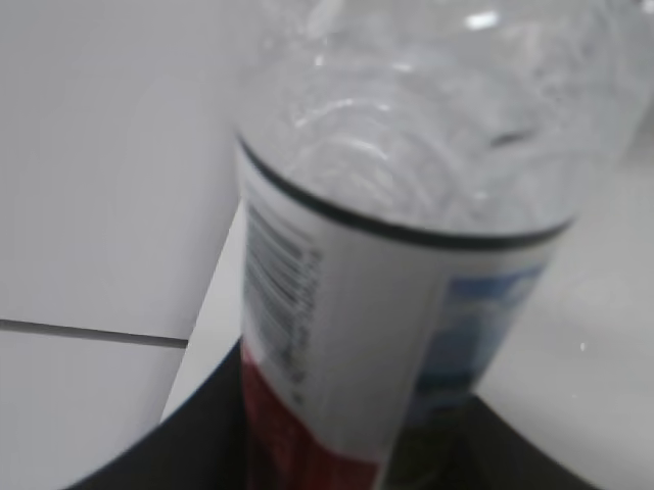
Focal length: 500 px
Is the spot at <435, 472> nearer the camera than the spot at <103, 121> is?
yep
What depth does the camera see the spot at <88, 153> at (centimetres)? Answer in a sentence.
Measured from the camera, the spot at <88, 153> is 28.7 centimetres away.
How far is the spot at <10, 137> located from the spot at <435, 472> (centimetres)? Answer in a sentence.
From the spot at <10, 137> to the spot at <435, 472> it is 26.3 centimetres.
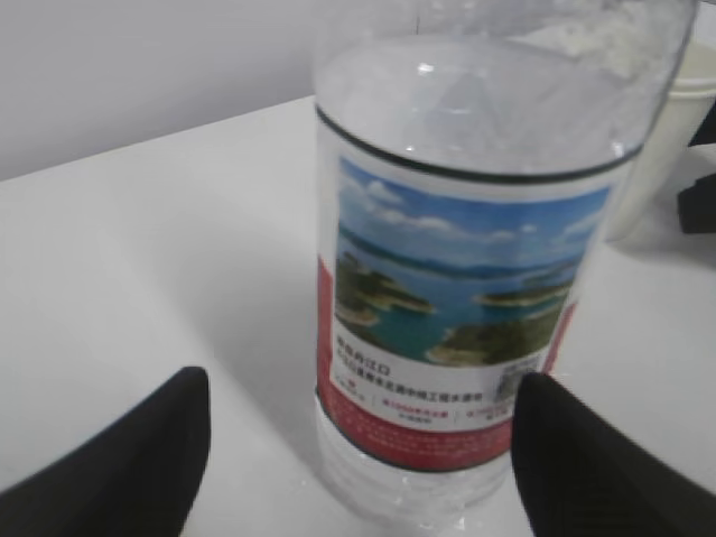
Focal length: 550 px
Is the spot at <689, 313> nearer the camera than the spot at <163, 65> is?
yep
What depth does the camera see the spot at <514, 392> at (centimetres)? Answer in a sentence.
Measured from the camera, the spot at <514, 392> is 12.2 centimetres away.
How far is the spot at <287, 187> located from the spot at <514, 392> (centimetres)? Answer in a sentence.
From the spot at <287, 187> to the spot at <514, 392> it is 20.9 centimetres.
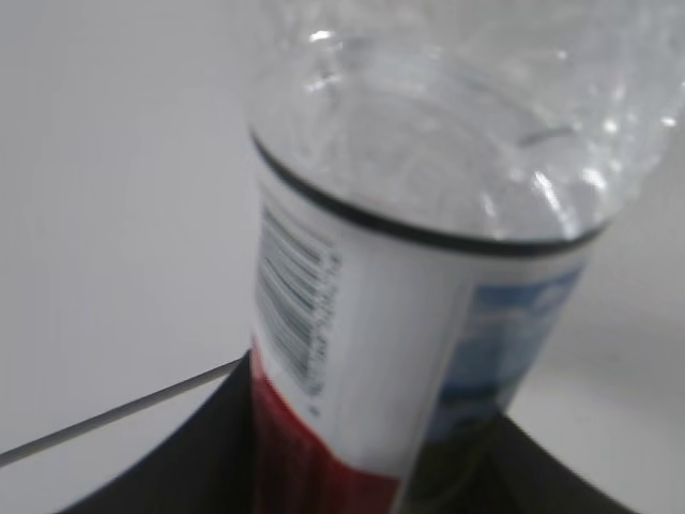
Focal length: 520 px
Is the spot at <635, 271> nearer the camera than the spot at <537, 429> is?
yep
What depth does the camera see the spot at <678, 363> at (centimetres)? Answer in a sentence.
Measured from the camera, the spot at <678, 363> is 19.9 centimetres away.
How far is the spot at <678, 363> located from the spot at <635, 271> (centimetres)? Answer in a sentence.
From the spot at <678, 363> to the spot at <635, 271> it is 3.7 centimetres.
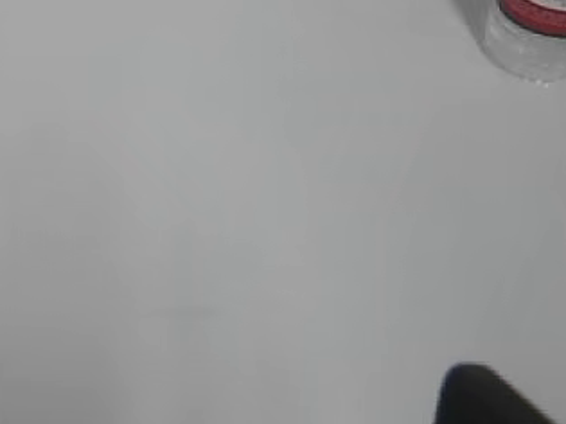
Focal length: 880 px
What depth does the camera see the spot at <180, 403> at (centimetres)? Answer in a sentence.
Measured from the camera, the spot at <180, 403> is 38.6 centimetres away.
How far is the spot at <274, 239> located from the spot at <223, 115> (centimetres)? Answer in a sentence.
From the spot at <274, 239> to the spot at <223, 115> it is 9.5 centimetres.
